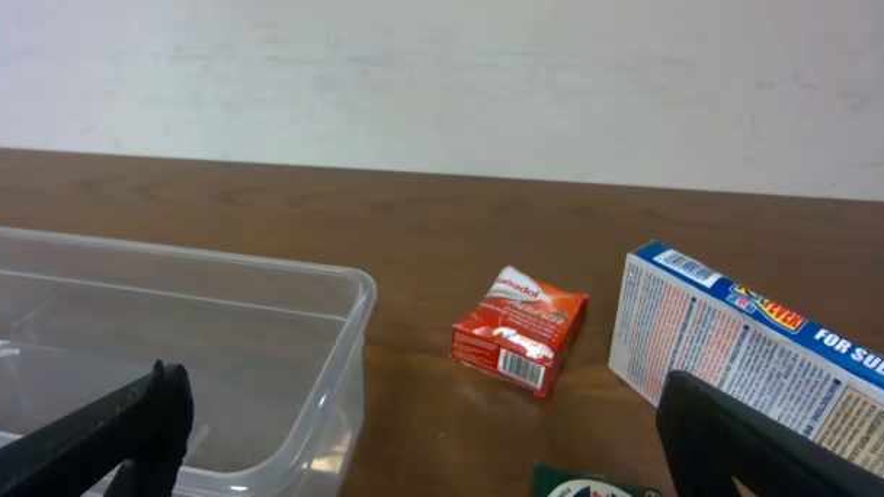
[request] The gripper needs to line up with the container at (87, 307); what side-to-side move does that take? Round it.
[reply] Compared with the fingertips, the container sits off to the side by 22 cm left.
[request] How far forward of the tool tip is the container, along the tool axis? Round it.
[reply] For the fingertips to be even with the container, the arm must advance 18 cm.
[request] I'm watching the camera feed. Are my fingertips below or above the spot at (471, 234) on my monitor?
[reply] In the image, the fingertips are below the spot at (471, 234).
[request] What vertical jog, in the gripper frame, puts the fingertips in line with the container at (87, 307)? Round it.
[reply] The gripper's vertical error to the container at (87, 307), expressed in its own frame, is 10 cm down.
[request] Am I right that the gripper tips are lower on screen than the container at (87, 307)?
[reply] Yes.
